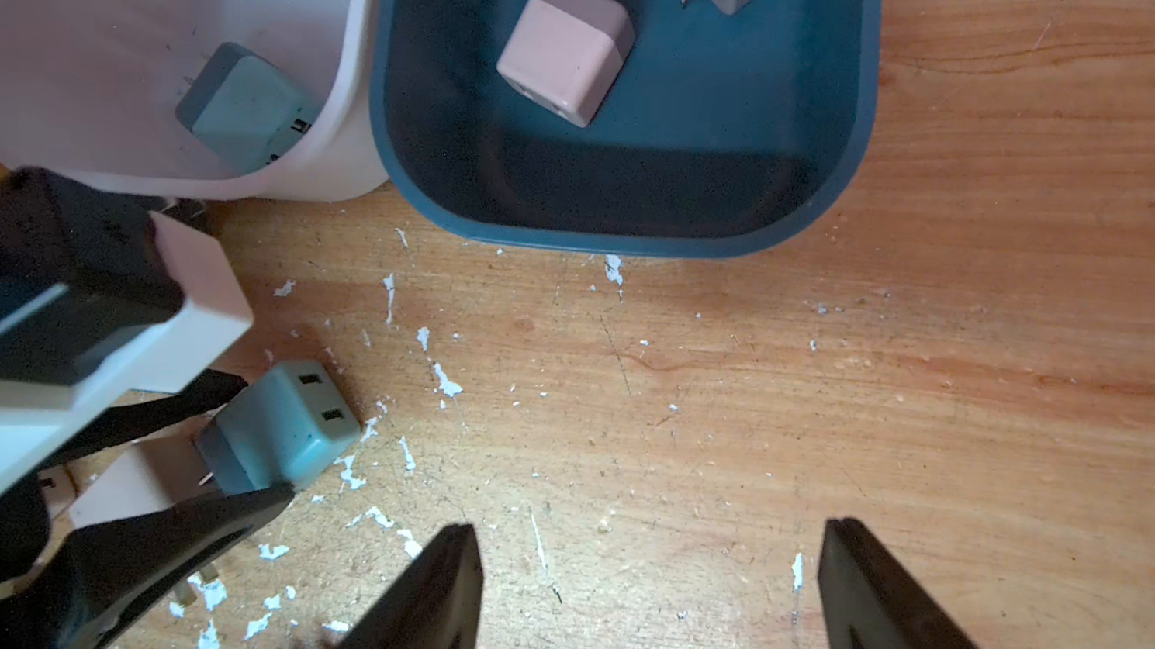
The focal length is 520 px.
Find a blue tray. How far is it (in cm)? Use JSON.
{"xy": [720, 150], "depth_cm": 22.5}
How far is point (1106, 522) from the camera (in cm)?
19.4
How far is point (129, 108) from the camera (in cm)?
24.0
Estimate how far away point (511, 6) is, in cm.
24.2
